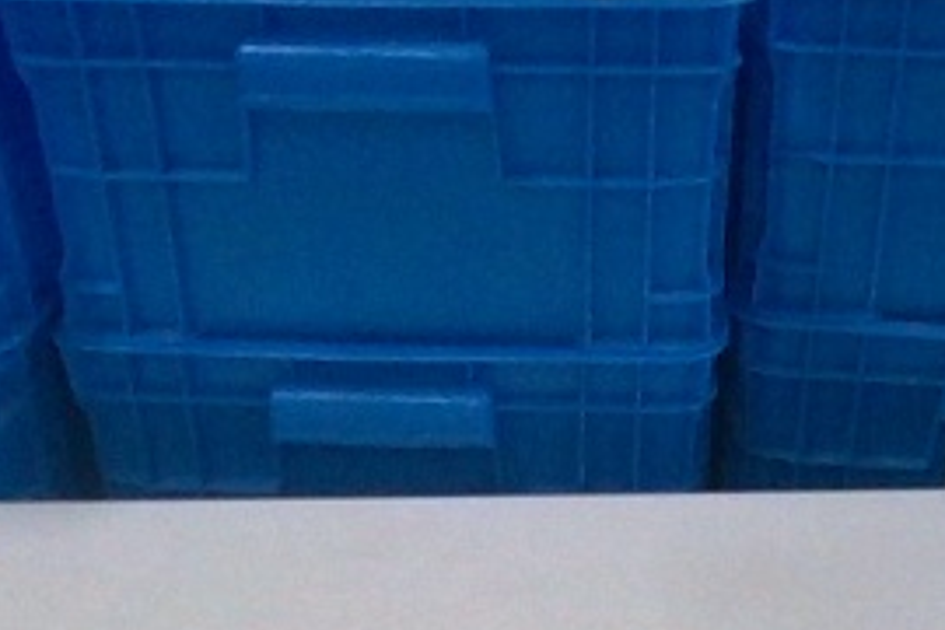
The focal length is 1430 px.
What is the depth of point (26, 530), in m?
0.614
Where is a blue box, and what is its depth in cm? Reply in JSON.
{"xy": [302, 159], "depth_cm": 60.8}
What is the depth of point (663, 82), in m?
0.593
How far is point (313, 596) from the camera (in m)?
0.575
